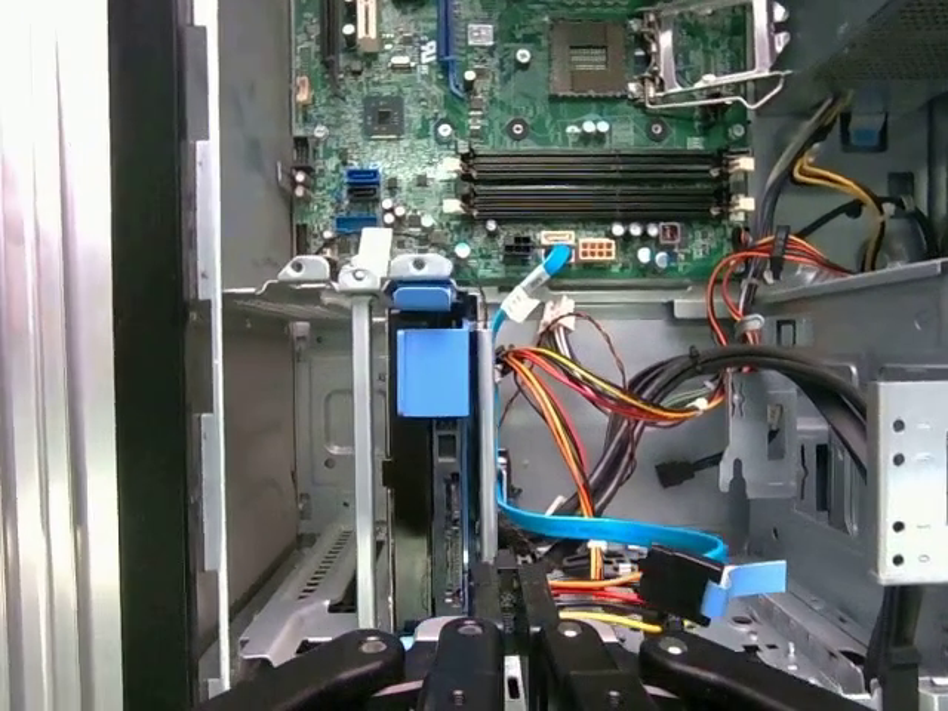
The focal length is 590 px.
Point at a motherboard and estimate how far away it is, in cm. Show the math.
Position in the image: (482, 129)
Opposite edges: (295, 142), (747, 142)
Size in the image = 747 - 295 = 452 px
Actual size: about 24.4 cm
Depth = focal length * actual size / size in the image = 590 * 24.4 / 452 = 31.8 cm
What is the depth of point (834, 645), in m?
0.208
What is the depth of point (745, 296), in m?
0.305
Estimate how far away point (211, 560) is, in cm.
16.6
